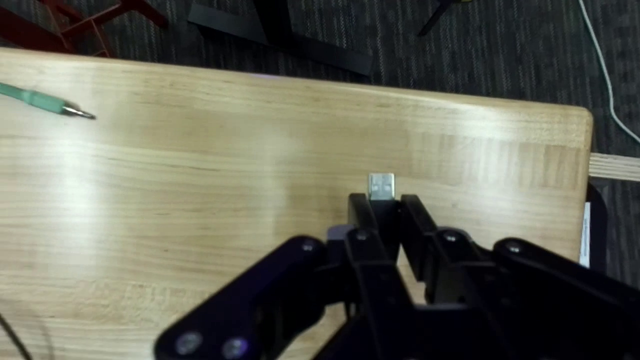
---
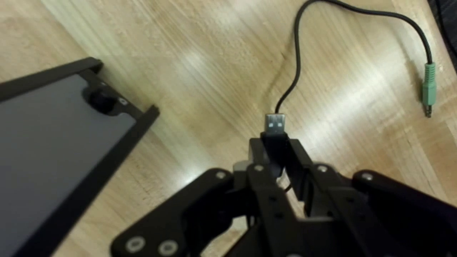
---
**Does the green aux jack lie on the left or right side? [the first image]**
Left.

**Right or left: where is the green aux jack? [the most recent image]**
Right.

